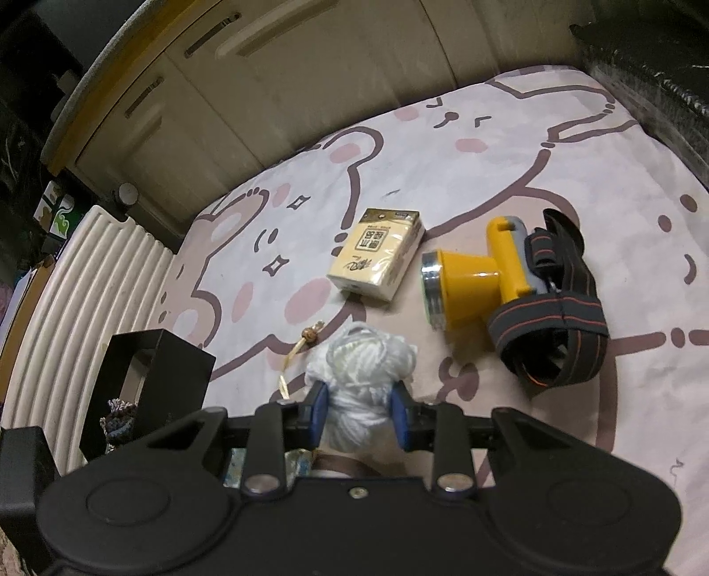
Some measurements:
Q: Does the left half of the photo contain more or less of the white ribbed radiator than the right half?
A: More.
Q: Would moving the cream tissue pack leftward in the camera view bring it horizontally closer to the white ribbed radiator?
A: Yes.
Q: Which of the cream tissue pack or the white ribbed radiator could a straight wire from the camera reach only using the longer length?
A: The white ribbed radiator.
